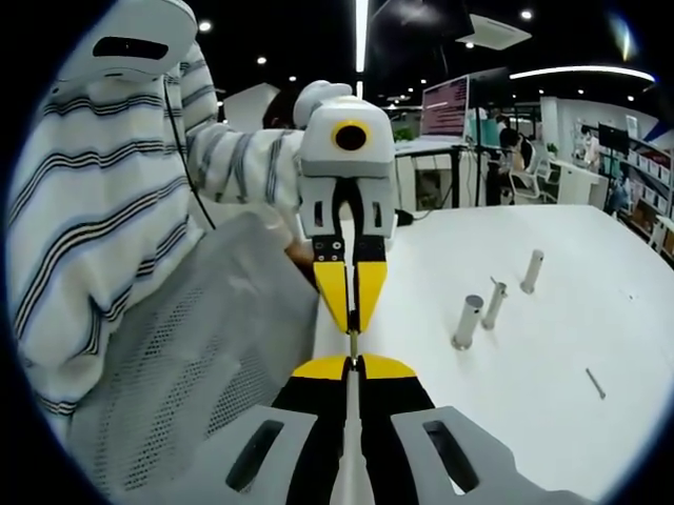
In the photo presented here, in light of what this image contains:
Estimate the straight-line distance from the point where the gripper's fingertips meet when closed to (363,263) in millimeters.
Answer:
63

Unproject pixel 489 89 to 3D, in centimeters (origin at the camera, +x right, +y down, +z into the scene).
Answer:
(115.8, -137.5, 115.9)

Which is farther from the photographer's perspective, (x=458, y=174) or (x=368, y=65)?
(x=368, y=65)

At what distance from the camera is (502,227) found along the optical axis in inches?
17.30

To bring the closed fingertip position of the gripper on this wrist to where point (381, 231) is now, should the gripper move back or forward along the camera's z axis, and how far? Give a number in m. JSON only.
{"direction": "forward", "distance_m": 0.037}

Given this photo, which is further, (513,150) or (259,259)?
(513,150)

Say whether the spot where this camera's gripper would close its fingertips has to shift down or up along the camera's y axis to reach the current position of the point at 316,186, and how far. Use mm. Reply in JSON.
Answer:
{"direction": "up", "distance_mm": 120}

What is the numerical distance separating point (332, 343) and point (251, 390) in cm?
11.1

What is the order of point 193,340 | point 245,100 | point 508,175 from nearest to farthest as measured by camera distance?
point 193,340
point 508,175
point 245,100

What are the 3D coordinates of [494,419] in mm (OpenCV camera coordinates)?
(134, 149, 130)

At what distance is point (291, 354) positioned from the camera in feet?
0.79

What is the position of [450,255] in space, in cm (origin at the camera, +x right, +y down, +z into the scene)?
(18.6, -0.4, 37.7)

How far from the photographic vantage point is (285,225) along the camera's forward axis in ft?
2.26

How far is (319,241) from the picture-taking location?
0.15 metres

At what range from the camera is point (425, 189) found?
216.9 centimetres

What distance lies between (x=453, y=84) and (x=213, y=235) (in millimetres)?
814

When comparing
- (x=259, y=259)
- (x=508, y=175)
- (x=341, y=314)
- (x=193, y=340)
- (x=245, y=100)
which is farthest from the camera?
(x=245, y=100)

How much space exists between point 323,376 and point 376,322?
198 mm

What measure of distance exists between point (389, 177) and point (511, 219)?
49.4 centimetres

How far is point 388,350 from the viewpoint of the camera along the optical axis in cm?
23.0

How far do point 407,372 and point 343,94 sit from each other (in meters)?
0.20

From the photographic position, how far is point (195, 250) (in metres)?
0.20

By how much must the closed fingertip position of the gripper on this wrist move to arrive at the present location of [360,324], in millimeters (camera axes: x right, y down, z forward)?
(4, -20, 8)

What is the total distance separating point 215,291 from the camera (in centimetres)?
20.1

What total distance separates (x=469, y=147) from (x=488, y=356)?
58.9cm

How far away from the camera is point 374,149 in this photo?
0.15 metres

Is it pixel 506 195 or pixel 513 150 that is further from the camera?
pixel 506 195
